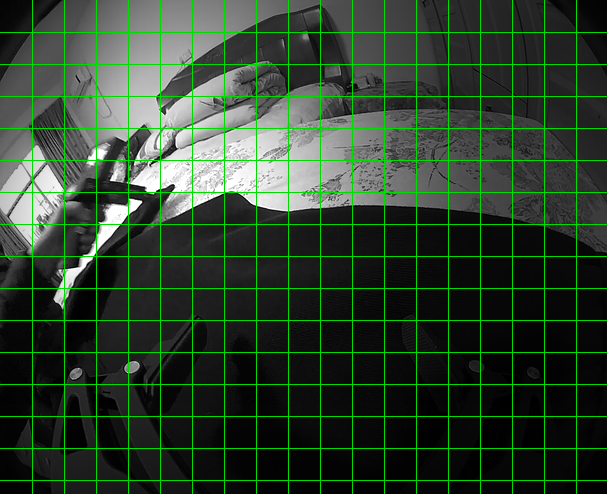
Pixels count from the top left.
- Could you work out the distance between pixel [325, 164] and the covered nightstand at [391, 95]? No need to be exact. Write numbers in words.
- One hundred nine centimetres.
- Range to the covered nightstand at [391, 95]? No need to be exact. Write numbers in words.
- Ninety-six centimetres.
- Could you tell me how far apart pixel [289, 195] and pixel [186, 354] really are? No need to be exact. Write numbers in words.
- Twenty centimetres.
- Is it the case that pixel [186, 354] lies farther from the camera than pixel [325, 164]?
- No.
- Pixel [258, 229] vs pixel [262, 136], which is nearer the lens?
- Pixel [258, 229].
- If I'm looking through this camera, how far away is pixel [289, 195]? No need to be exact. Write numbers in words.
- Twenty-five centimetres.
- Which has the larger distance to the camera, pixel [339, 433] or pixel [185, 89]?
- Pixel [185, 89].
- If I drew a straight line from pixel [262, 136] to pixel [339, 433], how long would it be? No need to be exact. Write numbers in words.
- Forty-nine centimetres.
